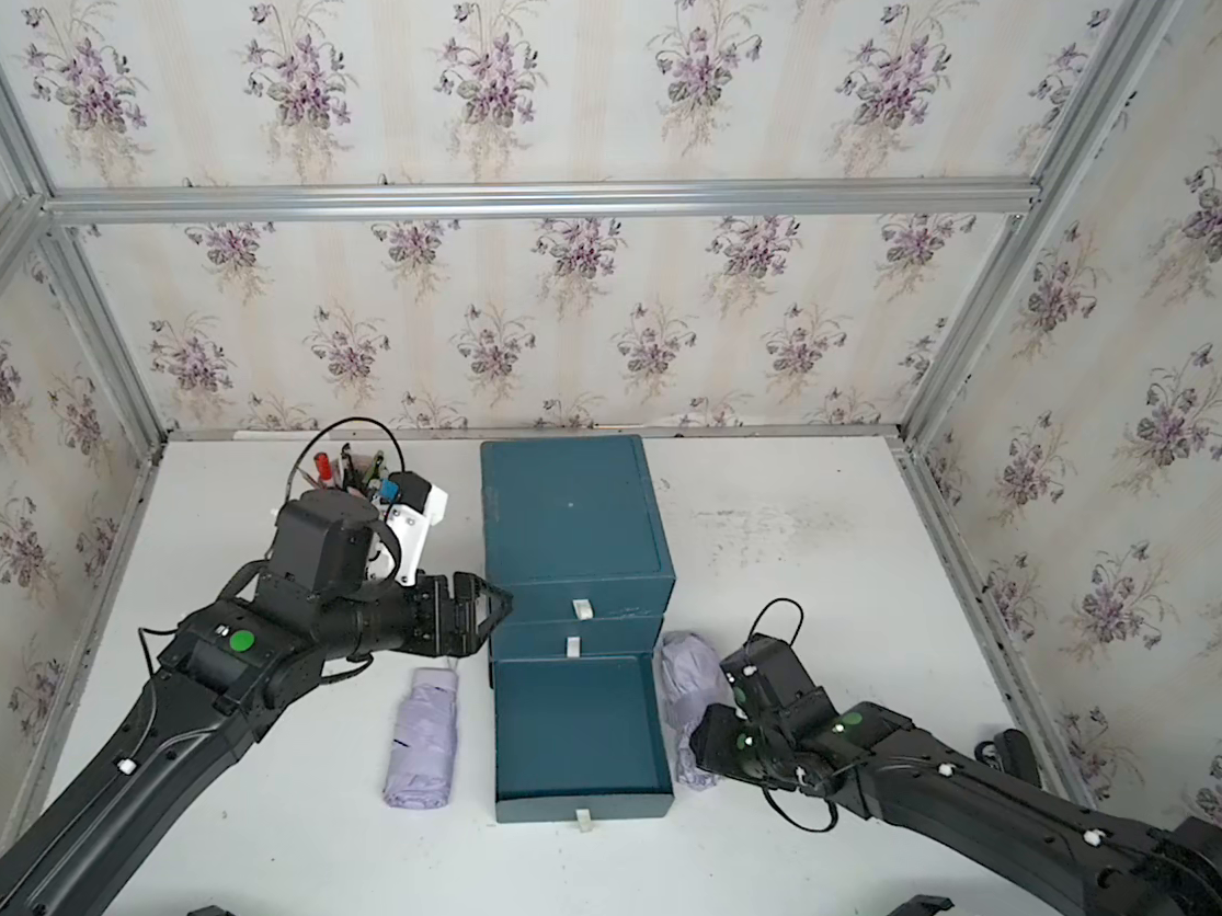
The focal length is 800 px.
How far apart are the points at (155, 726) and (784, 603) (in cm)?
52.5
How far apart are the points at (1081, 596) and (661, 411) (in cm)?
59.2
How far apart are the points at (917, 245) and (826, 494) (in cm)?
35.2
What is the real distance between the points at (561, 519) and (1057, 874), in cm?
49.7
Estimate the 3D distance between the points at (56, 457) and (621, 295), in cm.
77.6
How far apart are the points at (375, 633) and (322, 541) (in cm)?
10.5
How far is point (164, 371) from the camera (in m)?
1.179
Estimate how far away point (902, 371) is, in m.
1.207
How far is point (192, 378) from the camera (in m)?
1.184
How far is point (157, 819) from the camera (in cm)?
46.0
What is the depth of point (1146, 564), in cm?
87.1
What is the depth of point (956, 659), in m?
1.008
